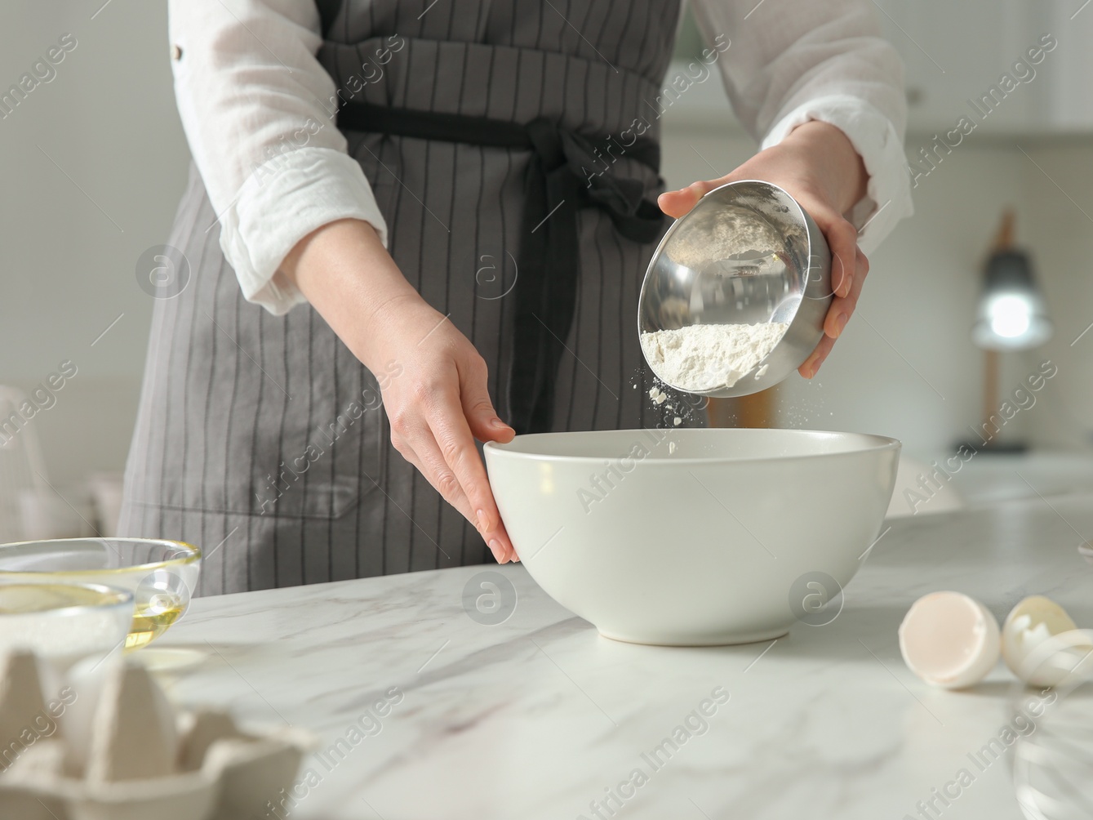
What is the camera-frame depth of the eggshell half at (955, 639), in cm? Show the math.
Edge pixels: (898, 638), (1000, 638)
Real size across the line of sight ≈ 4.5 cm
Size in the image = 1000 - 898 = 102 px
Focal length ≈ 1130 px
Distance from the camera = focal length * real size / size in the image = 1130 * 4.5 / 102 = 49.9 cm
